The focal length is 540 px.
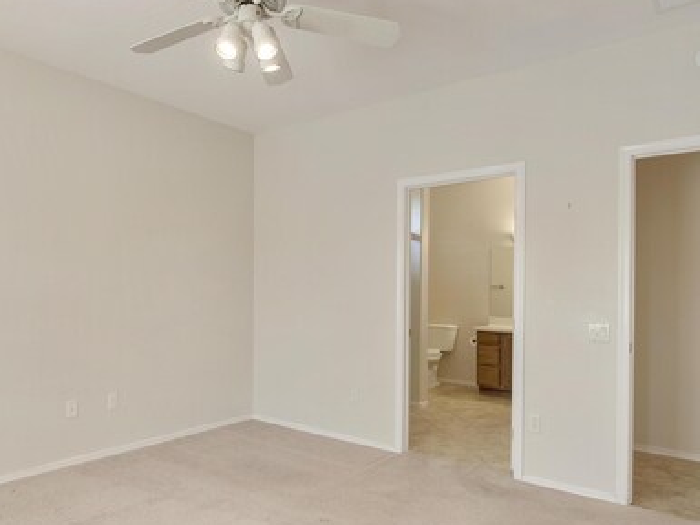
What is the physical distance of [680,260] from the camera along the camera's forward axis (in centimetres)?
430

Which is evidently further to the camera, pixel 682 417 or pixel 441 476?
pixel 682 417

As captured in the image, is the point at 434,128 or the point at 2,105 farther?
the point at 434,128

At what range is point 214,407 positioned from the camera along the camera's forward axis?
460cm

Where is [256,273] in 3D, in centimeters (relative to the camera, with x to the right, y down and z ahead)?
(-89, 11, 506)

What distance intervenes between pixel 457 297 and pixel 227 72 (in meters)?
4.70

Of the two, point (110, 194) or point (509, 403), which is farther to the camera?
point (509, 403)

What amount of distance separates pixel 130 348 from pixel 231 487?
140cm

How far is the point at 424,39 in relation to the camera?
3.33 metres

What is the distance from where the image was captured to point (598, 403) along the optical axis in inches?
133

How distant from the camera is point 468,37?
3327mm

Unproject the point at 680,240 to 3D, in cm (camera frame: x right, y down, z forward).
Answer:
(239, -14, 431)

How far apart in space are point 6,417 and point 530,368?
3377 mm

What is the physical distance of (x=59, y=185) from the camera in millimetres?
3537

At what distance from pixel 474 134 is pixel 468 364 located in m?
3.91

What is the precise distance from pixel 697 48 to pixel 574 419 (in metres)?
2.16

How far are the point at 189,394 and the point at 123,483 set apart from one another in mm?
1237

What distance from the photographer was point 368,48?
3369 millimetres

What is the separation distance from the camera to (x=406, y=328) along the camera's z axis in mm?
4184

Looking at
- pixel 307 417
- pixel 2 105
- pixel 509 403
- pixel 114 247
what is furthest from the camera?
pixel 509 403

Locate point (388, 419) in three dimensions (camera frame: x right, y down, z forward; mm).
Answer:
(285, 1231, 4198)

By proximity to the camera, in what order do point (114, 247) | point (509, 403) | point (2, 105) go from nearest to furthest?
point (2, 105) < point (114, 247) < point (509, 403)

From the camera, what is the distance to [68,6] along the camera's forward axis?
2.81 metres
